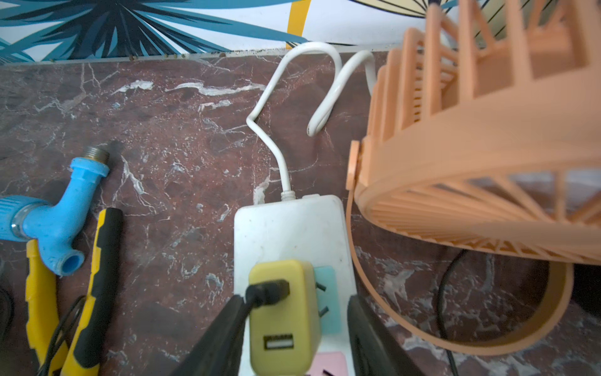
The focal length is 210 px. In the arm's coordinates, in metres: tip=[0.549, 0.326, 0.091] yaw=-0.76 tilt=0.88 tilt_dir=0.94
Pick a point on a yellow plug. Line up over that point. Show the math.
Yellow plug: pixel (285, 324)
Going straight down, the gripper lands at: (296, 306)
Offset right in the image ≈ -0.004 m
Offset up in the image ≈ -0.005 m
Image right, in the arm's axes = (cos(yaw), sin(yaw)) = (cos(-0.76), sin(-0.76)) = (0.725, -0.689)
Image up, in the arm's axes = (-sin(yaw), cos(yaw)) = (0.689, 0.725)
Move = offset right × image right + offset up × image up = -0.004 × (0.725, -0.689) + (-0.005) × (0.689, 0.725) = (-0.006, -0.001) m
New position = tip + move = (0.549, 0.326) + (-0.006, -0.001) = (0.543, 0.325) m
Distance to move = √((-0.006)² + (-0.001)²) = 0.006 m
Lined up before the move (within 0.02 m)? 0.006 < 0.02, so yes
